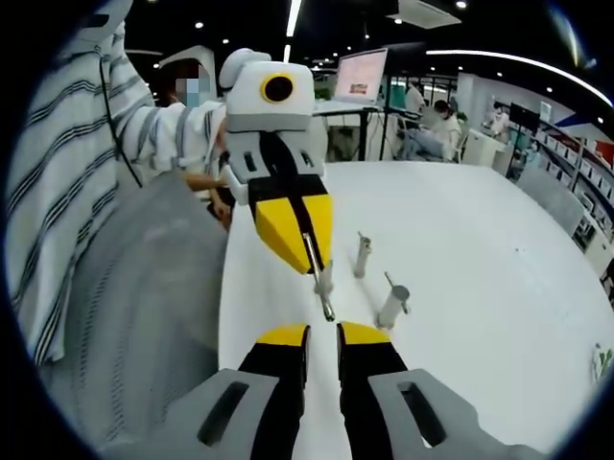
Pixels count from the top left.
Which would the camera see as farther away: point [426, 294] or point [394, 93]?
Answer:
Point [394, 93] is deeper.
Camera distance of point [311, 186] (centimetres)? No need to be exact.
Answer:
Approximately 14 cm.
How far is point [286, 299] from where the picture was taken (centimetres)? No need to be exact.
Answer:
The depth is 25 cm.
